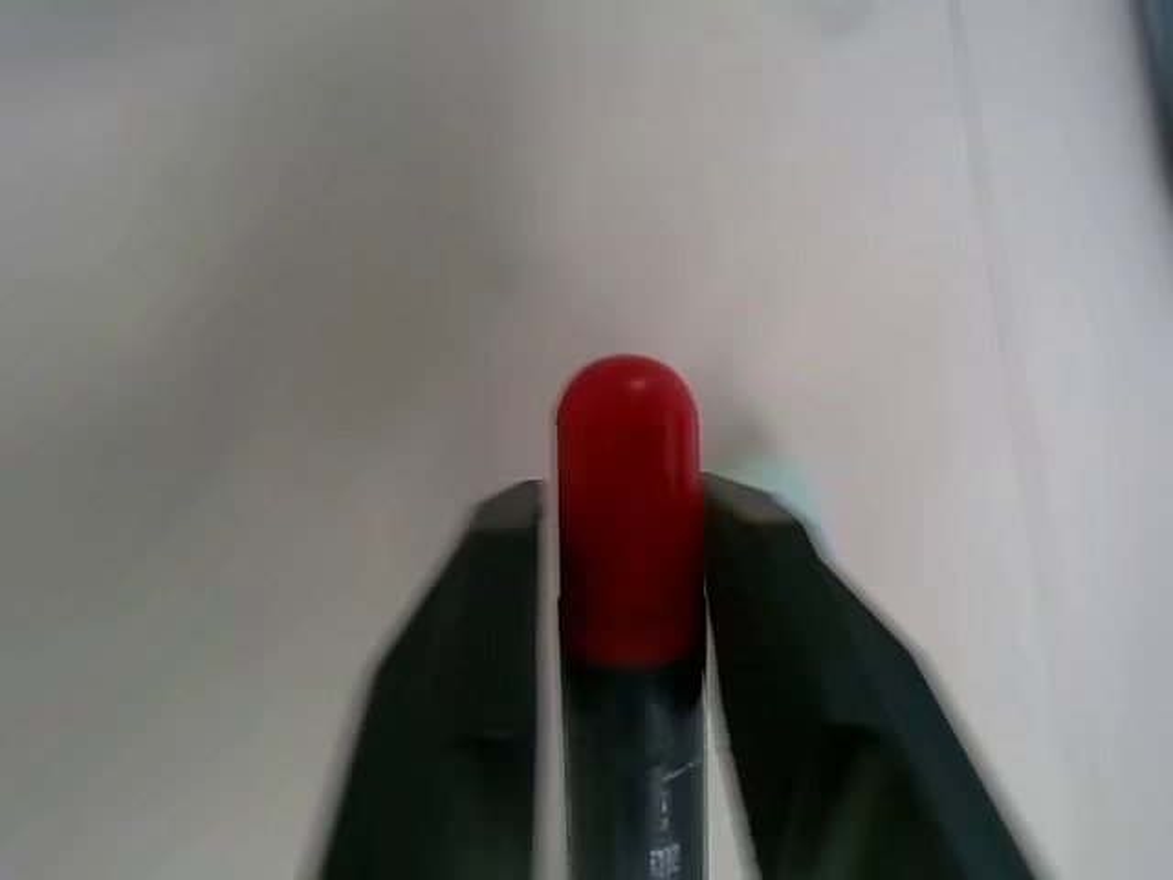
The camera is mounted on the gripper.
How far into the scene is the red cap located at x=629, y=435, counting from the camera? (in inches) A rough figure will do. 3 in.
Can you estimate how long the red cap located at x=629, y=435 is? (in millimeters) 37 mm.
